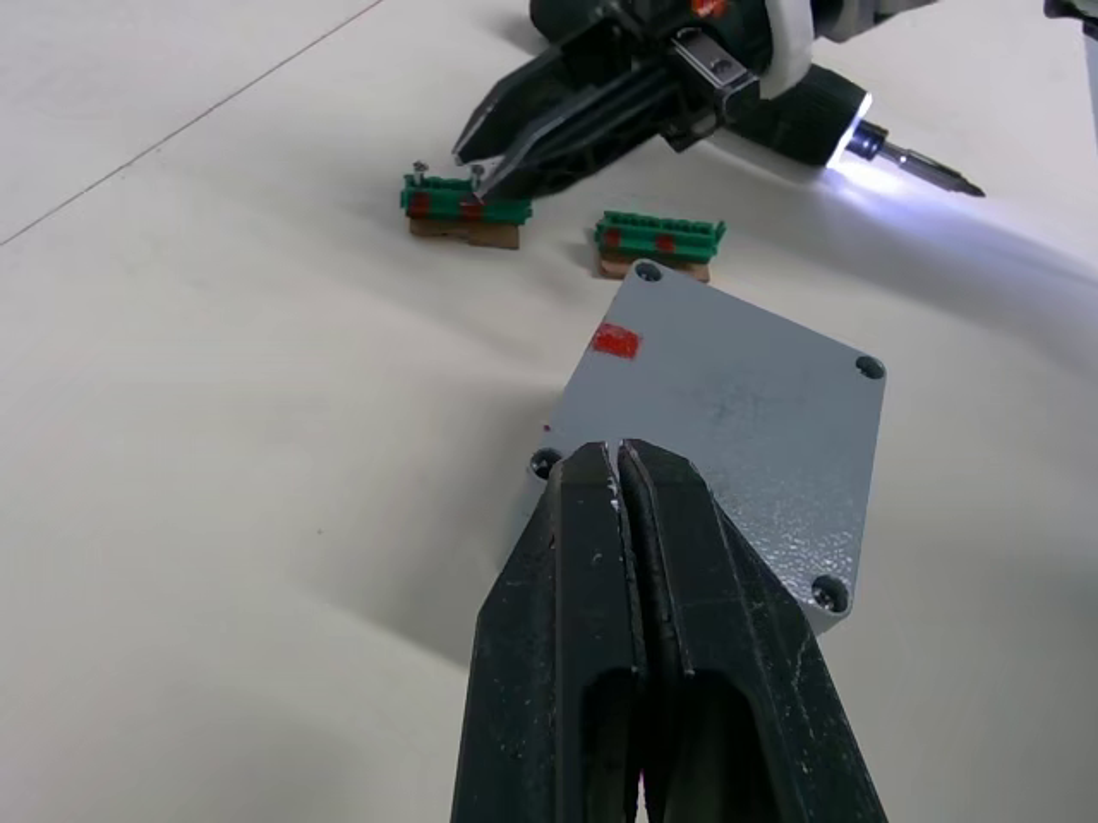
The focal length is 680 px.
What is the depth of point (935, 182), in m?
0.338
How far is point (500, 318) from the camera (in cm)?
24.1
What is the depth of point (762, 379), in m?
0.164
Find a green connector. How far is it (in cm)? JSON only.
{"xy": [635, 235], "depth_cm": 25.3}
